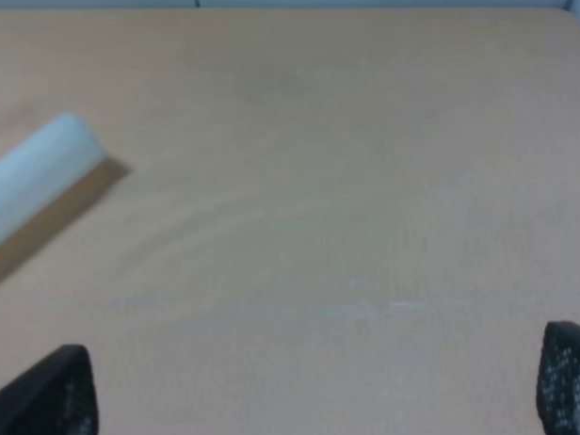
How far is it from the surface at (177, 409) over to the surface at (156, 170)?
[1] 13.0 inches
[2] 8.2 inches
2
Along the camera's viewing axis, how much farther is the surface at (185, 180) than the surface at (201, 403)?
[1] 3.3 inches
[2] 4.9 inches
2
Depth estimate for the surface at (248, 61), please.
[1] 2.2 inches
[2] 23.3 inches
[3] 10.7 inches
[4] 4.9 inches
2
Does the camera see the surface at (274, 222) at a greater distance than the surface at (177, 409)?
[1] Yes
[2] No
1
Give me the depth of the surface at (438, 138).
[1] 5.9 inches
[2] 10.9 inches
[3] 36.7 inches
[4] 20.0 inches
4
9.7 inches — is the surface at (156, 170) closer than that to the camera?
[1] Yes
[2] No
2
In the actual world, the surface at (248, 61) is how far from the surface at (438, 138)?
[1] 8.4 inches
[2] 13.4 inches
[3] 5.3 inches
[4] 21.4 inches
1
If you stretched a string from the surface at (274, 222) straight to the surface at (201, 403), how long would it be?
[1] 11.8 inches
[2] 5.9 inches
2
